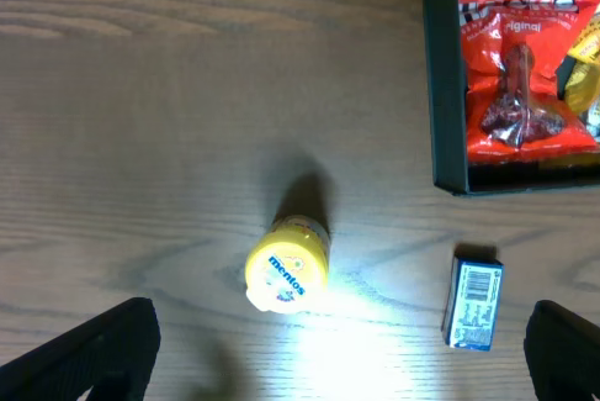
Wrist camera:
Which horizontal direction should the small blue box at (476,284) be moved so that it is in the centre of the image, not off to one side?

Left.

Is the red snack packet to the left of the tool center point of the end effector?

No.

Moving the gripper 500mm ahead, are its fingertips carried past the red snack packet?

Yes.

